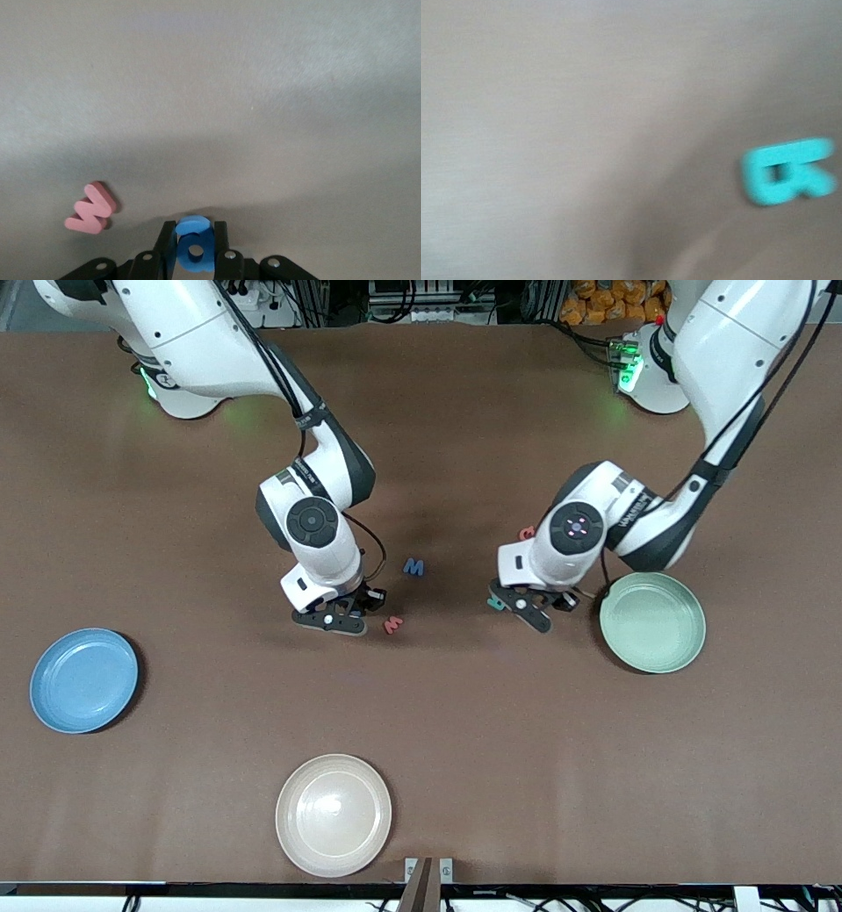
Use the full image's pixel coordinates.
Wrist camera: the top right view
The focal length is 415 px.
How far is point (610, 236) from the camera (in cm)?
18.6
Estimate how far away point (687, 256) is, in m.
0.19
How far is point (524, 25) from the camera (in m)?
0.16
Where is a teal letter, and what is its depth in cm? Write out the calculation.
Pixel: (789, 172)
Endpoints: (741, 180), (817, 166)
Size in pixels = √((817 − 741)² + (180 − 166)²) = 77 px
Physical size ≈ 3.2 cm
Distance from the camera = focal length × physical size / size in pixels = 415 × 3.2 / 77 = 17.2 cm
